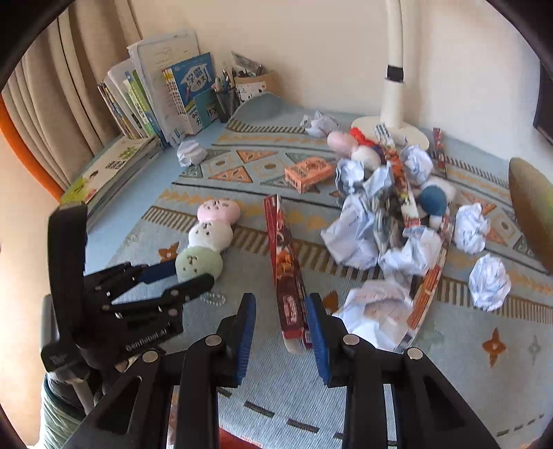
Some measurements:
The camera sees the point at (381, 305) at a depth of 0.13 metres.
From where the picture was taken, the point at (400, 336) is about 0.12 metres away.
The camera sees the long red box at (285, 276) at a depth of 0.18 metres.
The estimated distance from the point at (327, 240) to the long red box at (285, 276) is 0.06 metres.
The point at (262, 364) sits 0.16 metres from the camera.
The actual distance between the point at (381, 305) and the point at (335, 80) is close to 0.47 metres.
